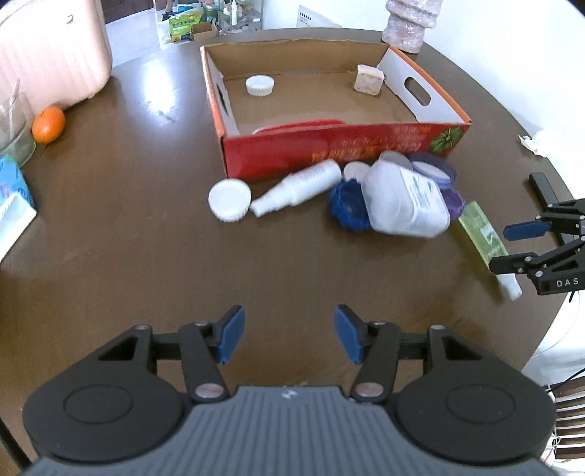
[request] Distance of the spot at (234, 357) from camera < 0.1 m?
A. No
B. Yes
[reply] A
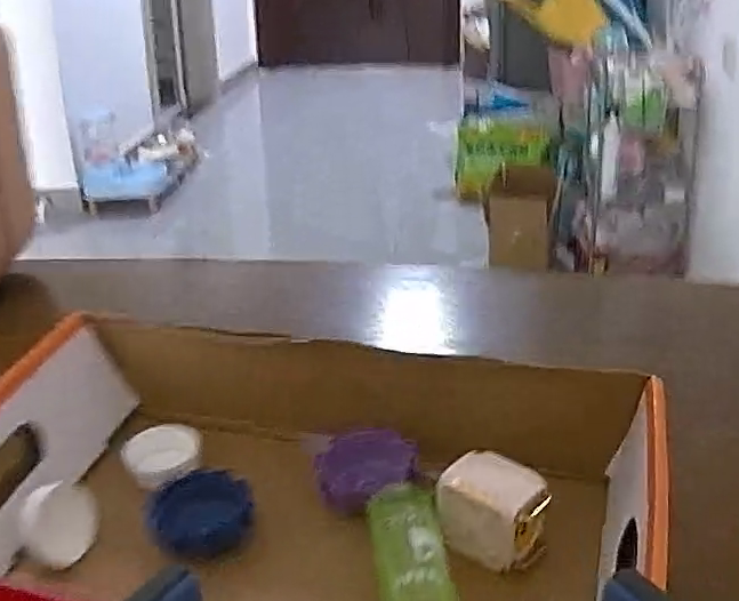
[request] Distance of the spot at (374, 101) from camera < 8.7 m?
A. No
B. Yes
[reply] B
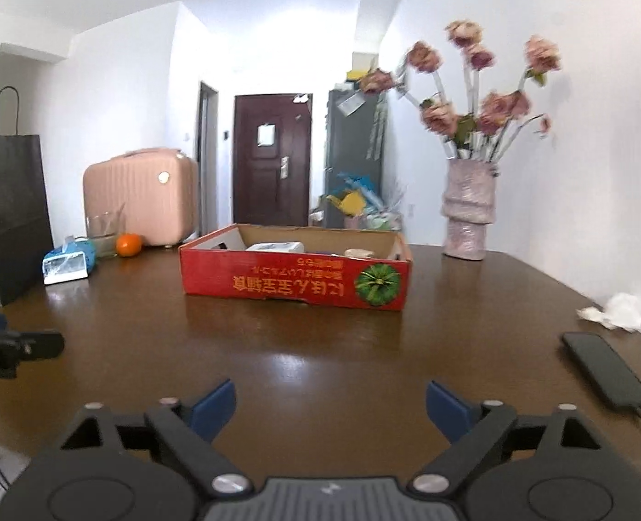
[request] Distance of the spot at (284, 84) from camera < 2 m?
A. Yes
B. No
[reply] B
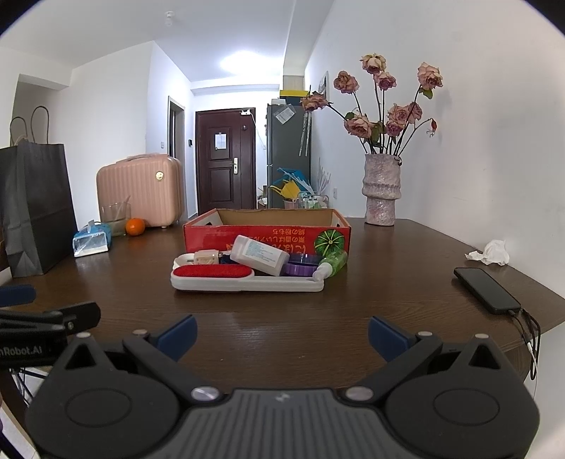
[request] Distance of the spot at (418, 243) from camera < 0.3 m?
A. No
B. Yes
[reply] A
